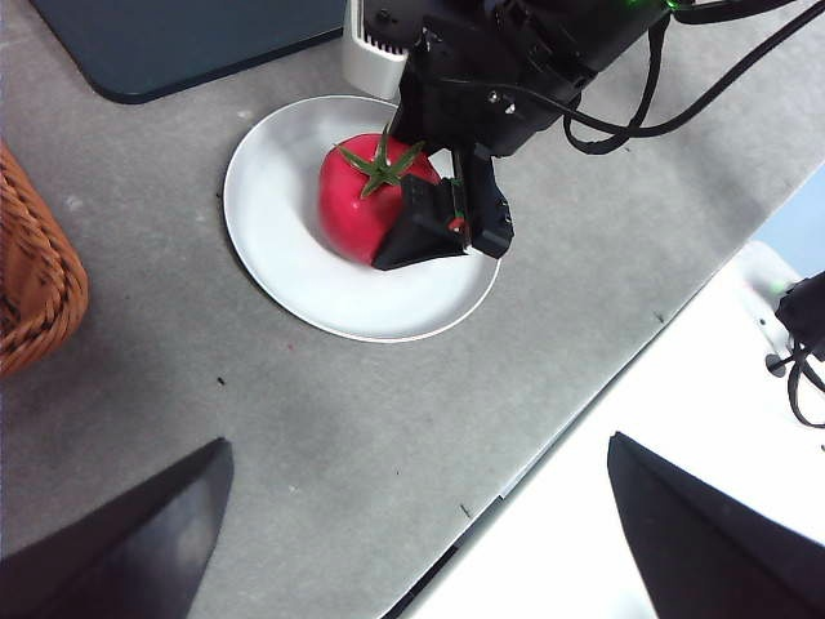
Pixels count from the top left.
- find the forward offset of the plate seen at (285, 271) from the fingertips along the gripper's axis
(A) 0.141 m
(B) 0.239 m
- (B)
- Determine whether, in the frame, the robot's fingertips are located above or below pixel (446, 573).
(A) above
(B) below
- (A)
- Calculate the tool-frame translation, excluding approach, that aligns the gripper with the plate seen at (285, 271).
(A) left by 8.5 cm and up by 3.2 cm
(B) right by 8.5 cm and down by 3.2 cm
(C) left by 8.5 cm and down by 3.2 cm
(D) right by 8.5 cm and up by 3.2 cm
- (C)
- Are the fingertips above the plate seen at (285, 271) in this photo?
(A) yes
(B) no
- (B)
